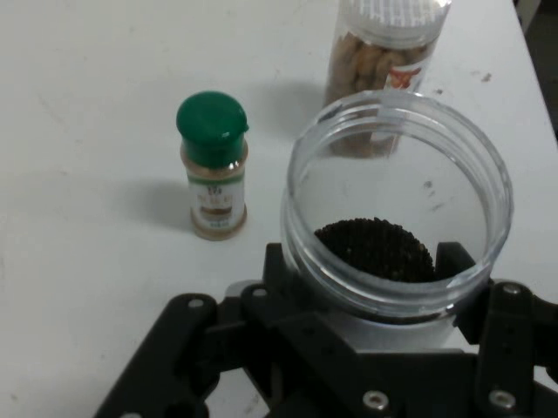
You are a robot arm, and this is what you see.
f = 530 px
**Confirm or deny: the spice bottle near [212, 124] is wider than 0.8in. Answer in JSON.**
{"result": true}

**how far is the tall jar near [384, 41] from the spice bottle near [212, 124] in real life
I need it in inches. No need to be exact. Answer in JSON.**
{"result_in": 5}

